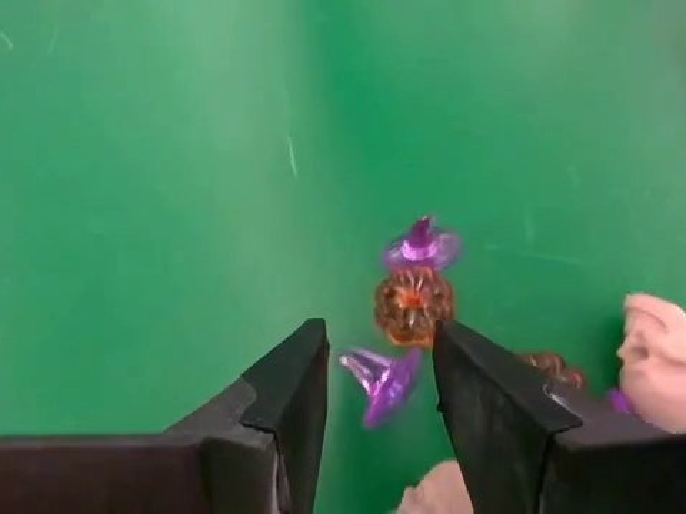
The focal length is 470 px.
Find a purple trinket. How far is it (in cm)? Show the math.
Position in the image: (385, 376)
Opposite edges: (380, 355), (381, 422)
Span in pixels = √((381 - 380)² + (422 - 355)²) = 67 px
True span ≈ 1.8 cm
Depth = focal length × true span / span in pixels = 470 × 1.8 / 67 = 12.6 cm
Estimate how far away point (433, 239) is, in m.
0.143
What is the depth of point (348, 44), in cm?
18.4
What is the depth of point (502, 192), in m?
0.145
